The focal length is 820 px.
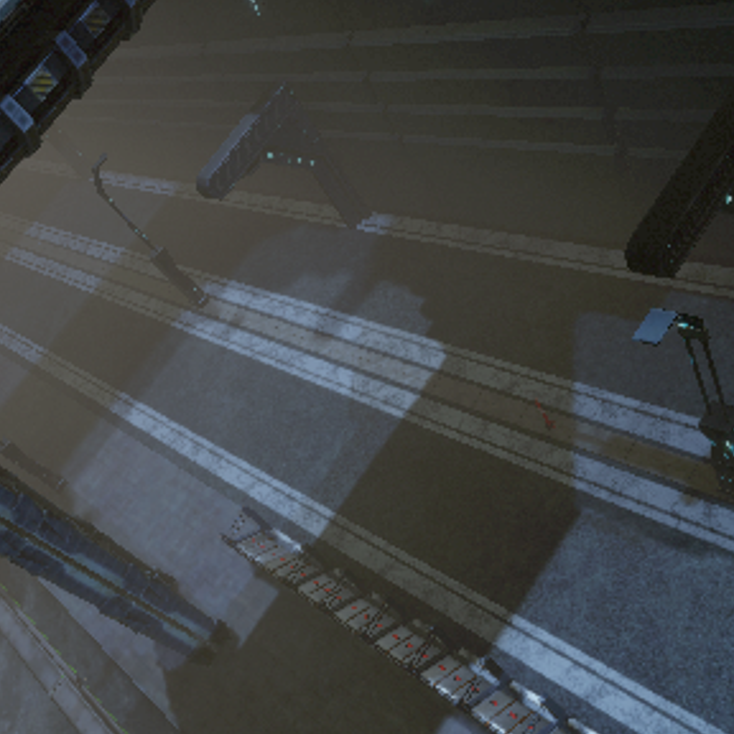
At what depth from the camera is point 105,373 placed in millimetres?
27246

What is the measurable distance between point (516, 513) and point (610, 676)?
3.77 m

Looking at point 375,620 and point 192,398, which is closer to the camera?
point 375,620

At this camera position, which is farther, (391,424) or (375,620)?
(391,424)

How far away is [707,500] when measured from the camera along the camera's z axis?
15.4 metres

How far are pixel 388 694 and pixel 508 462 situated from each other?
5458 mm

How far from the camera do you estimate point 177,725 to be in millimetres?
17411

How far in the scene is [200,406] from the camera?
23.8m

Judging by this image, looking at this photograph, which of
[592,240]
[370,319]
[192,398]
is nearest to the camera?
[592,240]

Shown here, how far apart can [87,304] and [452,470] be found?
60.0 feet

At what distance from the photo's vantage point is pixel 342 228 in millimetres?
25602

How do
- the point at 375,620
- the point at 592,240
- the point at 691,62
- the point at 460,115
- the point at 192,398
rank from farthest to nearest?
the point at 192,398, the point at 592,240, the point at 460,115, the point at 375,620, the point at 691,62

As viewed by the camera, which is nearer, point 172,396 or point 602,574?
point 602,574

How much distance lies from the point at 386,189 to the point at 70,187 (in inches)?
802

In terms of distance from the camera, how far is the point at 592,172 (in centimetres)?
1812

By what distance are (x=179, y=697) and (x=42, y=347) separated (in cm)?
1724

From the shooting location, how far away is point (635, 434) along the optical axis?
16.8 metres

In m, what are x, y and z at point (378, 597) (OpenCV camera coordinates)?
(0.17, 4.96, 17.09)

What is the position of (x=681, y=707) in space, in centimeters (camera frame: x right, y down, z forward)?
(500, 556, 1343)

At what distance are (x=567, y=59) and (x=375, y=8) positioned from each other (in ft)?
14.8

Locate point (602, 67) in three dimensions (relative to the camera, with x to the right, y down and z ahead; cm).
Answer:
(413, -532, 1599)

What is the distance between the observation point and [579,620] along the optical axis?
15.0m

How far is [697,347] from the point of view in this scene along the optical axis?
57.1 ft
